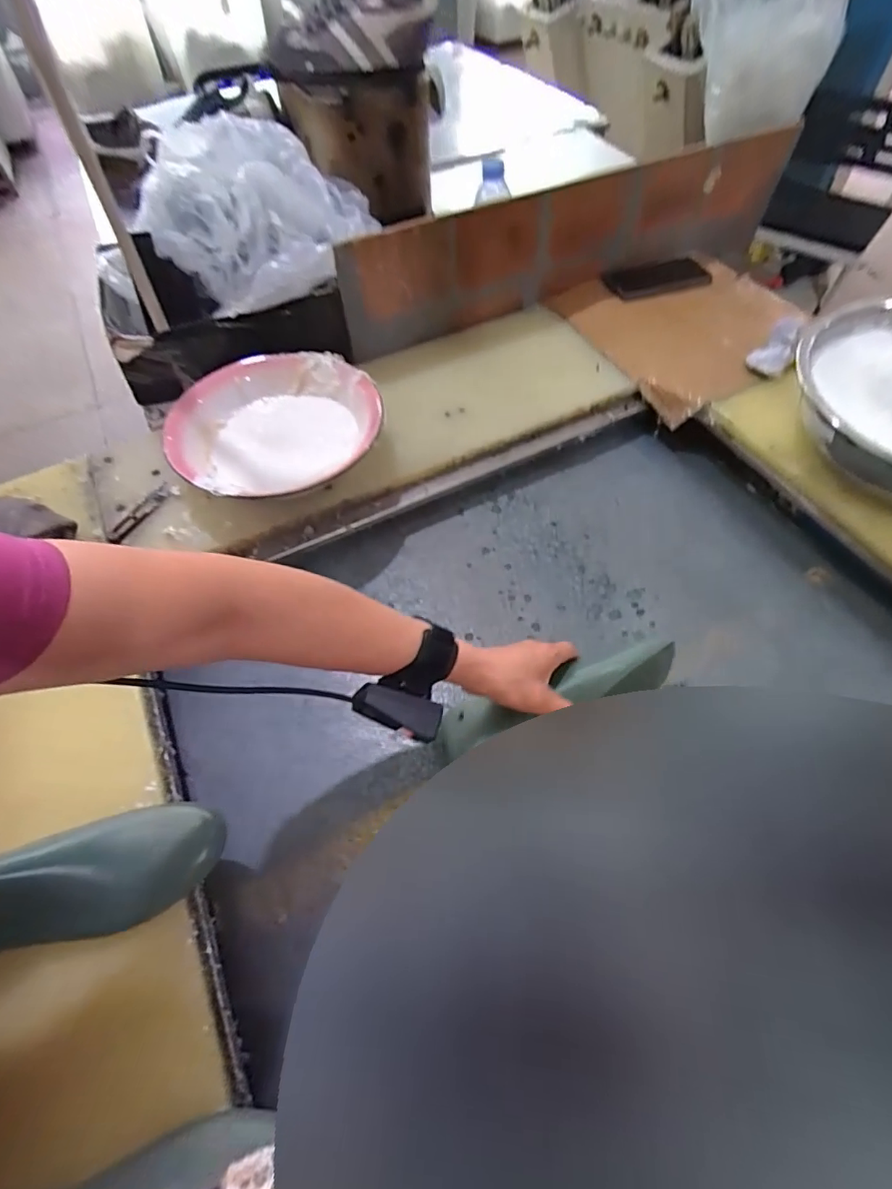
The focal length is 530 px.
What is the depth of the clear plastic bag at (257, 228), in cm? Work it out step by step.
Edges: (164, 132), (330, 281)
True size ≈ 30.5 cm
Size in pixels = √((330 − 164)² + (281 − 132)²) = 223 px
Depth = focal length × true size / size in pixels = 530 × 30.5 / 223 = 72.5 cm
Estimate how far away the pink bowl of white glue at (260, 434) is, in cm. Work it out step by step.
Edges: (161, 438), (384, 413)
True size ≈ 28.3 cm
Size in pixels = √((384 − 161)² + (438 − 413)²) = 224 px
Depth = focal length × true size / size in pixels = 530 × 28.3 / 224 = 67.0 cm
